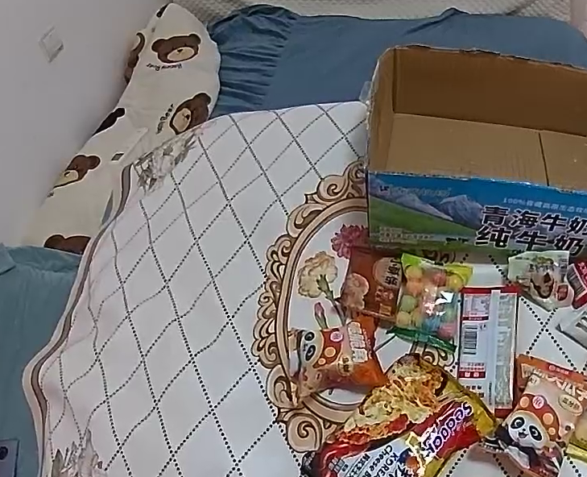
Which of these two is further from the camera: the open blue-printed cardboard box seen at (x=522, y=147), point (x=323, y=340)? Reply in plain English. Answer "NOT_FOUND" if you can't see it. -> Of the open blue-printed cardboard box seen at (x=522, y=147) and point (x=323, y=340), the more remote from the camera is the open blue-printed cardboard box seen at (x=522, y=147).
